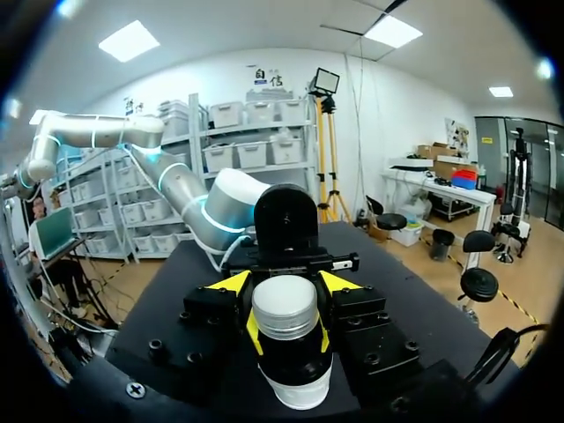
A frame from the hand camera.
1. Camera-to-point at (220,104) range?
(1) 0.3 meters
(2) 3.1 meters
(3) 1.4 meters
(4) 0.7 meters
3
2. Which object has the greater depth, the point at (225,111) or the point at (337,305)?
(1) the point at (225,111)
(2) the point at (337,305)
1
3. Guess how far the point at (177,78) is from the lens.
(1) 3.2 meters
(2) 1.7 meters
2
4. What depth does the camera see the point at (425,115) at?
(1) 3.3 meters
(2) 4.9 meters
(3) 2.3 meters
3
5. From the camera's viewpoint, is the point at (288,63) closer in than the pale ribbed cap near (284,305)?
(1) Yes
(2) No
2
6. The point at (367,254) is how far from the camera?
(1) 0.8 meters
(2) 0.5 meters
(3) 0.3 meters
(4) 0.2 meters
2
7. Straight-line distance, the pale ribbed cap near (284,305) to the point at (225,111)?
(1) 1.8 meters
(2) 3.4 meters
1
